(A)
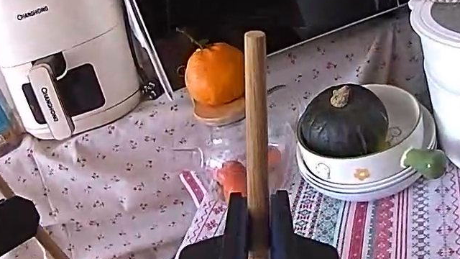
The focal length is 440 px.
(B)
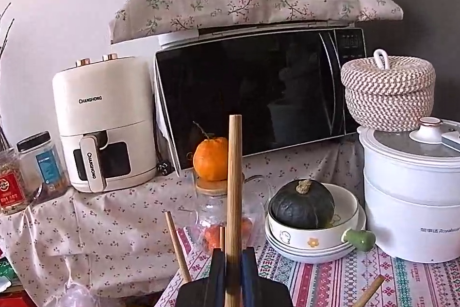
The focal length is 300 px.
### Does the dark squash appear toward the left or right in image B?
right

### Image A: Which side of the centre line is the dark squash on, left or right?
right

